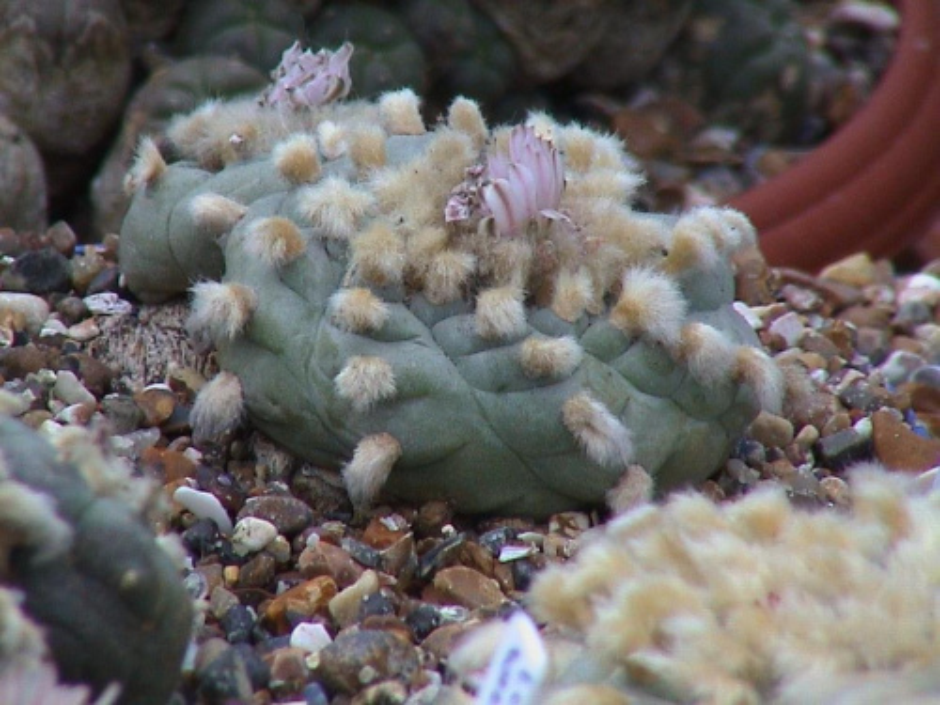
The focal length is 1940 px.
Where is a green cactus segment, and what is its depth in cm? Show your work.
Pixel: (461, 307)
Endpoints: (128, 222), (777, 386)
Span in pixels = √((777 − 128)² + (386 − 222)²) = 669 px
Physical span ≈ 9.8 cm
Depth = focal length × physical span / span in pixels = 1940 × 9.8 / 669 = 28.4 cm
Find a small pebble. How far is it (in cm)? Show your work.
Pixel: (469, 589)
Endpoints: (435, 578), (504, 600)
Span in pixels = √((504 − 435)² + (600 − 578)²) = 72 px
Physical span ≈ 1.0 cm
Depth = focal length × physical span / span in pixels = 1940 × 1.0 / 72 = 26.9 cm
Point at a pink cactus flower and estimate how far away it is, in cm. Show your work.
Pixel: (514, 185)
Endpoints: (448, 220), (561, 156)
Span in pixels = √((561 − 448)² + (220 − 156)²) = 130 px
Physical span ≈ 1.9 cm
Depth = focal length × physical span / span in pixels = 1940 × 1.9 / 130 = 28.4 cm
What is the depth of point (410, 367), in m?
0.276
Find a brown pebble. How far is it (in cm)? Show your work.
Pixel: (363, 660)
Endpoints: (313, 666), (416, 655)
Span in pixels = √((416 − 313)² + (666 − 655)²) = 104 px
Physical span ≈ 1.3 cm
Depth = focal length × physical span / span in pixels = 1940 × 1.3 / 104 = 24.2 cm
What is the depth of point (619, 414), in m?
0.282
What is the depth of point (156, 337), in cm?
31.6
